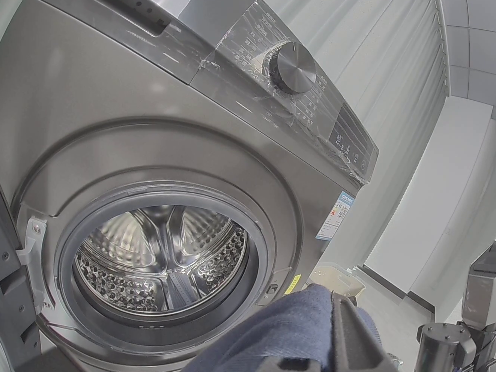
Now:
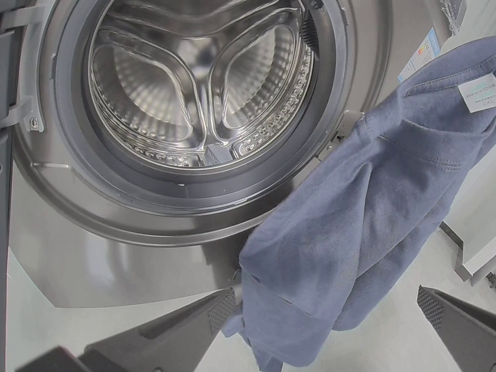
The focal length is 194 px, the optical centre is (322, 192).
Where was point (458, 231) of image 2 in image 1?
[427, 297]
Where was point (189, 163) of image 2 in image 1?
[153, 288]
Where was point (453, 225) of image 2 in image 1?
[421, 294]
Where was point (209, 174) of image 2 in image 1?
[173, 318]
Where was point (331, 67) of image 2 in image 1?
[255, 253]
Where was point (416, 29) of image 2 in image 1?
[326, 201]
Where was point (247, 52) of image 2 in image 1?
hidden
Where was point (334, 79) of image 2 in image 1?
[259, 261]
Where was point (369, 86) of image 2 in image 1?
[291, 252]
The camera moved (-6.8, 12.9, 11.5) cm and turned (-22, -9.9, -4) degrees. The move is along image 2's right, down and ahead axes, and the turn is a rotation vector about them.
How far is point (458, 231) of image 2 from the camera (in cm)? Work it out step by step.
Same point in image 1: (427, 297)
Lens distortion: too large to triangulate
Estimated depth: about 220.2 cm
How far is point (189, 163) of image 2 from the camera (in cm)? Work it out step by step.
Same point in image 1: (153, 288)
Lens distortion: too large to triangulate
Estimated depth: about 43.3 cm
